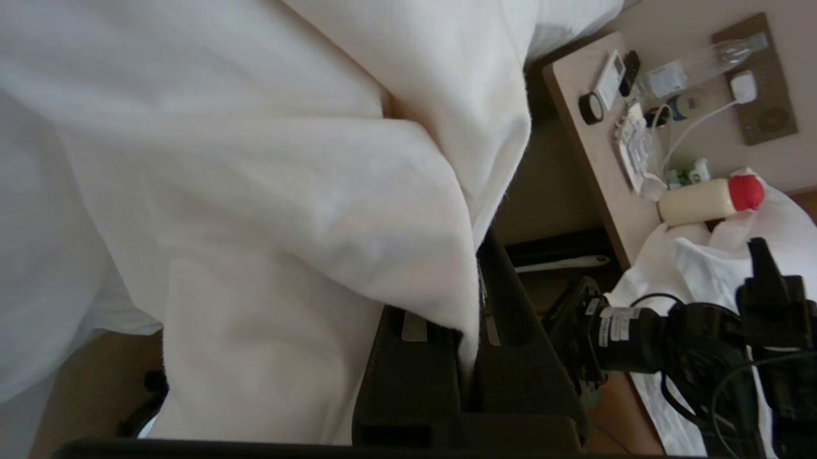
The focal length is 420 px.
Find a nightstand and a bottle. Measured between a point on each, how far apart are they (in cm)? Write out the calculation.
Nightstand: pixel (594, 160), depth ≈ 70.4 cm
Bottle: pixel (708, 199), depth ≈ 81.3 cm
Offset in the image plane ≈ 27.9 cm
Depth offset = 81.3 - 70.4 = 10.9 cm
Distance = sqrt(offset in the image plane^2 + depth offset^2) = sqrt(27.9^2 + 10.9^2) = 30.0 cm
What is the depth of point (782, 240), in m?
0.727
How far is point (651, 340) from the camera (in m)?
0.508
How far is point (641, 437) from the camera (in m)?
0.764
